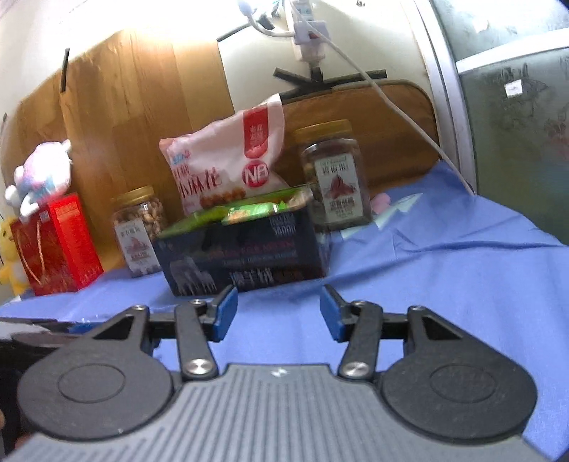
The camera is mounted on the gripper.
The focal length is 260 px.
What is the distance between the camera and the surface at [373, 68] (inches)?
Close to 16.9 in.

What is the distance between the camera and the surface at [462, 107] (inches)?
Close to 14.4 in.

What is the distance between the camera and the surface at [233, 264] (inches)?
Close to 11.1 in.

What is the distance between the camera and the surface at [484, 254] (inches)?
Close to 8.1 in.

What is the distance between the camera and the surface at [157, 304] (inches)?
Close to 12.2 in.

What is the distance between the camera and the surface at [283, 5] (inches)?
Close to 14.4 in.

